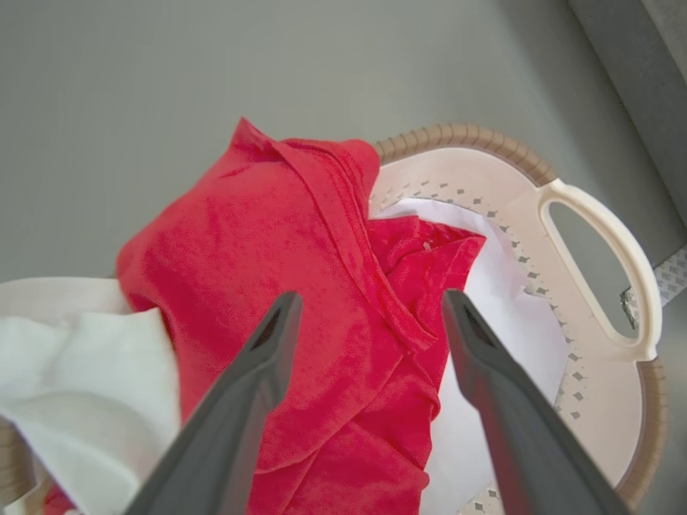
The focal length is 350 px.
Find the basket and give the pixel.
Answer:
(471, 135)

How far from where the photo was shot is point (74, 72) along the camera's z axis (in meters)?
0.327

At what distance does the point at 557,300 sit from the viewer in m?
0.205

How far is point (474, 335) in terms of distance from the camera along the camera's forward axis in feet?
0.266

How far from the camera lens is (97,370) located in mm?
143

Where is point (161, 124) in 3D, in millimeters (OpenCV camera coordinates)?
(-167, -123, 332)

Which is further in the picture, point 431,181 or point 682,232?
point 682,232

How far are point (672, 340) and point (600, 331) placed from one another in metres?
0.294

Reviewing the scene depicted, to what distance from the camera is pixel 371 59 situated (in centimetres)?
34.9

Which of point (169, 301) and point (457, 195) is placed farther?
point (457, 195)

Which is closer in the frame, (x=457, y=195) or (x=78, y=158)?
(x=457, y=195)

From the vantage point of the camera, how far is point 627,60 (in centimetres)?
30.0

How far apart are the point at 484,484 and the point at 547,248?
0.163 m

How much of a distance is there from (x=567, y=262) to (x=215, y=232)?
0.192 metres

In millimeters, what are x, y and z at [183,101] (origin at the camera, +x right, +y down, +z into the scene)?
(-150, -147, 340)

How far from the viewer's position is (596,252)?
14.31 inches

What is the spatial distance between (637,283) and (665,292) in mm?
294

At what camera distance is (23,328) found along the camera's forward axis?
133 mm
